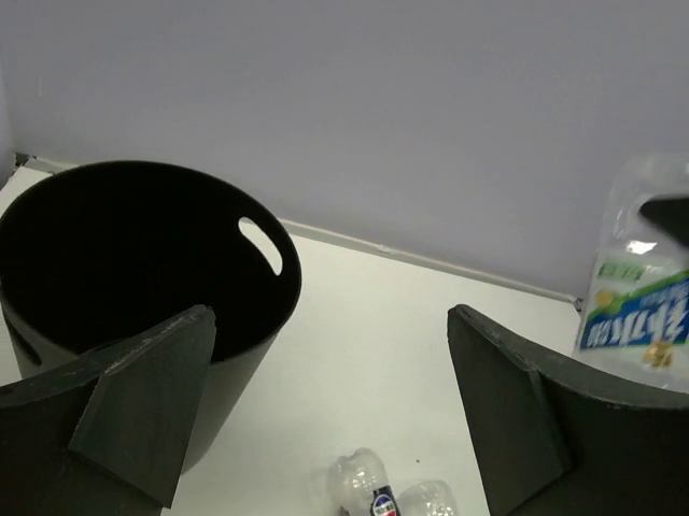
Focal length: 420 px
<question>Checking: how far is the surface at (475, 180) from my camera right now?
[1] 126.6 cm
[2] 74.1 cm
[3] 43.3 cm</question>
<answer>2</answer>
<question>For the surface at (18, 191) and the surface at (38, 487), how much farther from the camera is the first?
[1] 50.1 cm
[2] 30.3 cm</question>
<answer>1</answer>
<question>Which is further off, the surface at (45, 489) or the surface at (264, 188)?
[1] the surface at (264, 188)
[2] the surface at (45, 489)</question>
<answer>1</answer>
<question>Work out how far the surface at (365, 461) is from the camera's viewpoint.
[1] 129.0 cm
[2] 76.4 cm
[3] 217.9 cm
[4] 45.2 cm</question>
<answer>4</answer>
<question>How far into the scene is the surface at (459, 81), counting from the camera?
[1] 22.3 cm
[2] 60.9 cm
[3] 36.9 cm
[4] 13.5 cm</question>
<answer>2</answer>
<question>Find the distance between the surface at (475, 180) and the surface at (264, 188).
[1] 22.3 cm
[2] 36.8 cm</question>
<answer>2</answer>
